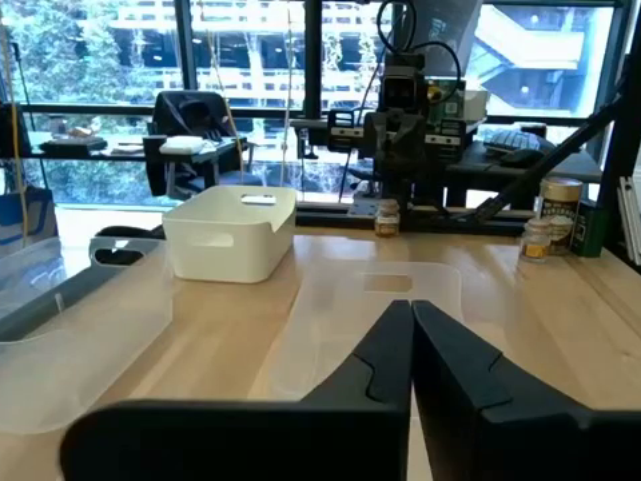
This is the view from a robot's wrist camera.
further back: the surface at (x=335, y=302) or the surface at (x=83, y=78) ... The surface at (x=83, y=78).
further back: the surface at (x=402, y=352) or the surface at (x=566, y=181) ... The surface at (x=566, y=181).
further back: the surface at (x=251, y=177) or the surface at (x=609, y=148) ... The surface at (x=251, y=177).
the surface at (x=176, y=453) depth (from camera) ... 3.7 cm.
